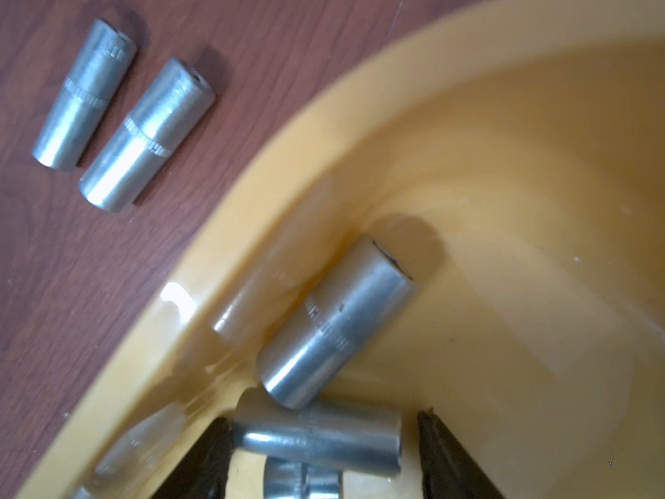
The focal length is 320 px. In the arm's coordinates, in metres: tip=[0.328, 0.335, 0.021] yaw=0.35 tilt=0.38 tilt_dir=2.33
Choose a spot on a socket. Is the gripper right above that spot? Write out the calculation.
Socket: pixel (316, 444)
Where the gripper would land: (333, 438)
Error right in the image ~ -0.004 m
Error up in the image ~ 0.003 m
Image right, in the arm's axes = (cos(yaw), sin(yaw)) = (cos(0.35), sin(0.35)) = (0.939, 0.343)
Image up, in the arm's axes = (-sin(yaw), cos(yaw)) = (-0.343, 0.939)
Move = error right * image right + error up * image up = -0.004 * (0.939, 0.343) + 0.003 * (-0.343, 0.939) = (-0.005, 0.001) m
Target = tip + move = (0.328, 0.335) + (-0.005, 0.001) = (0.323, 0.336) m
Distance to move = sqrt((-0.005)**2 + 0.001**2) = 0.005 m
Lined up (within 0.02 m)? 0.005 < 0.02, so yes
